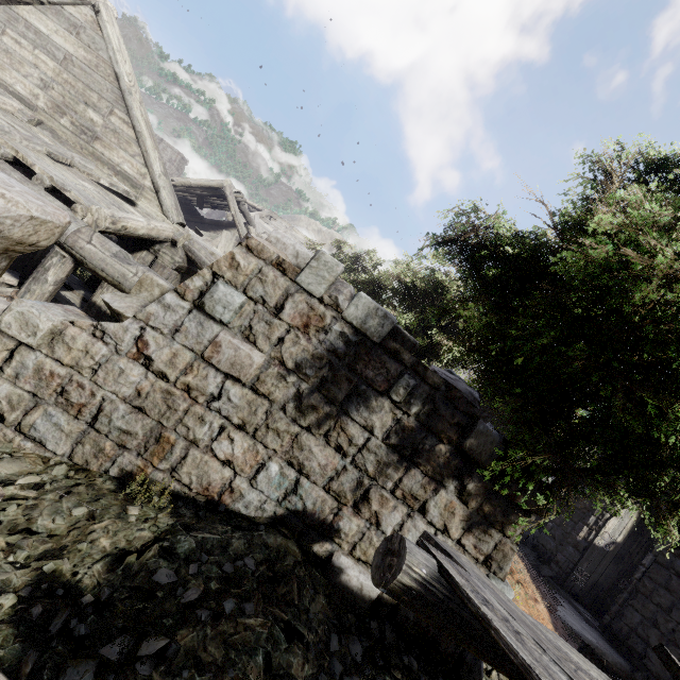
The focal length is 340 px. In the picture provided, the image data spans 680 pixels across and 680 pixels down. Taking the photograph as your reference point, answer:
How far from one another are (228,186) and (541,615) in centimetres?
1922

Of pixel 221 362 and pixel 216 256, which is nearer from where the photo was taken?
pixel 221 362

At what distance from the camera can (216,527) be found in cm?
334

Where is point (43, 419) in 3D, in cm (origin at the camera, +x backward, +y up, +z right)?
(-352, -82, -308)

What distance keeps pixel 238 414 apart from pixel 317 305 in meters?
1.48

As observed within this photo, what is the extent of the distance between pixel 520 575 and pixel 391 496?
623cm

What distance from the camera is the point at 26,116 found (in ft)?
24.1

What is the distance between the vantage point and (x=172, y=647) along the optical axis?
89.0 inches

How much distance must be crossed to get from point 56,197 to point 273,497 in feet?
27.6

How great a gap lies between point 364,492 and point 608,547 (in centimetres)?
1115

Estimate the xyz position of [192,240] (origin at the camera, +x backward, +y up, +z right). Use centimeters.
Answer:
(-797, 233, -345)

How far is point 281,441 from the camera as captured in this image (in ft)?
12.4

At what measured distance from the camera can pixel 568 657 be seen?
1881 millimetres

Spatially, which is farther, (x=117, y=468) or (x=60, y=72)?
(x=60, y=72)

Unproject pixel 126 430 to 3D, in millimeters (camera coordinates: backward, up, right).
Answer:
(-3615, -966, -2265)

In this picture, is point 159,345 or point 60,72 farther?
point 60,72

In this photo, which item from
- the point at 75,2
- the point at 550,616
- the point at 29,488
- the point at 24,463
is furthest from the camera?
the point at 75,2

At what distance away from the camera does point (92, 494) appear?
3.25 m

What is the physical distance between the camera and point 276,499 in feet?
12.4

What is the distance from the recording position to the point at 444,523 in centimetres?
395

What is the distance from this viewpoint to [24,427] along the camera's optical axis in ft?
11.5

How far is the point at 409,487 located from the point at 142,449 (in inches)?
117

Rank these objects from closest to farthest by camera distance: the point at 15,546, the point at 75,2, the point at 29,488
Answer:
the point at 15,546 < the point at 29,488 < the point at 75,2
